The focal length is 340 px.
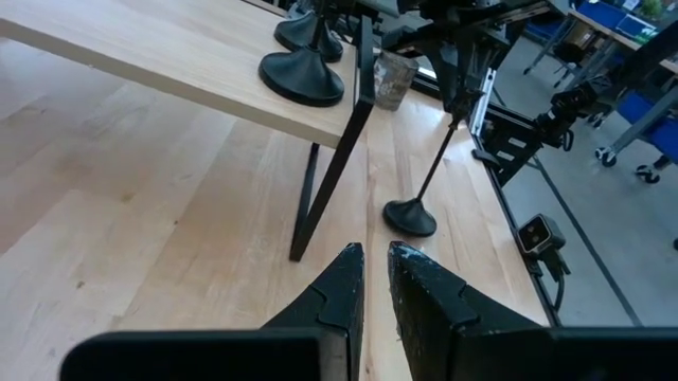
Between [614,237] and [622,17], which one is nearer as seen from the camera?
[614,237]

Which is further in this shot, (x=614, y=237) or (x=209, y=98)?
(x=614, y=237)

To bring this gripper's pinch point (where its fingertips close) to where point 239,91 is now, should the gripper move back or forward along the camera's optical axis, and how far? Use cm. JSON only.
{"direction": "forward", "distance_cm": 12.0}

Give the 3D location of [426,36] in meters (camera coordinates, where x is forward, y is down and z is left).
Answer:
(0.358, -0.166, -0.089)

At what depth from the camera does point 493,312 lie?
6.2 cm

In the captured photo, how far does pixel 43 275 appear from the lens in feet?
0.79

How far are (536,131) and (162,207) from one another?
32.90 inches

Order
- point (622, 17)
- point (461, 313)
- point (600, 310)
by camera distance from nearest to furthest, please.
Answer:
point (461, 313), point (600, 310), point (622, 17)

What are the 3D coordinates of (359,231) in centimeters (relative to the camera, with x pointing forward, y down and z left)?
(38.9, 4.2, -2.0)

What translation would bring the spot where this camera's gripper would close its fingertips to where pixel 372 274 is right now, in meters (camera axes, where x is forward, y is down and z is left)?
(0.241, 0.063, -0.021)

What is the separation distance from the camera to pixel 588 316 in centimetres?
181.5

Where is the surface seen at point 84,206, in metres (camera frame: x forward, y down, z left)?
(0.288, 0.011, 0.218)

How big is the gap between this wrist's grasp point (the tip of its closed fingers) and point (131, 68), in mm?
196

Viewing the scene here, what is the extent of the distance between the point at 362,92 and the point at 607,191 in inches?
152.84

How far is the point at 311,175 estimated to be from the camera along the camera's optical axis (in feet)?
1.40

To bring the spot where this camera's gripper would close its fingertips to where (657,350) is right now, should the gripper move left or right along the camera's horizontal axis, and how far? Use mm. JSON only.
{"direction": "right", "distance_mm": 22}

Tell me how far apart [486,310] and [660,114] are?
427.2 centimetres

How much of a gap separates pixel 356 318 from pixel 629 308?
2.65 metres

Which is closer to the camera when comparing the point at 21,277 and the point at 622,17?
the point at 21,277

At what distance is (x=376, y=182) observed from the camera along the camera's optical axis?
0.47 m

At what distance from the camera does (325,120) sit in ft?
0.80

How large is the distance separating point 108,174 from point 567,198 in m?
3.20

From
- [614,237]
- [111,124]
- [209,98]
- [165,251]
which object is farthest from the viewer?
[614,237]

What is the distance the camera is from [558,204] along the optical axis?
2.64 meters

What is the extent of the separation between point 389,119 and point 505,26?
0.29m

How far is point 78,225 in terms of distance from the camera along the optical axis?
0.28 meters

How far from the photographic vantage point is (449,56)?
34.6 centimetres
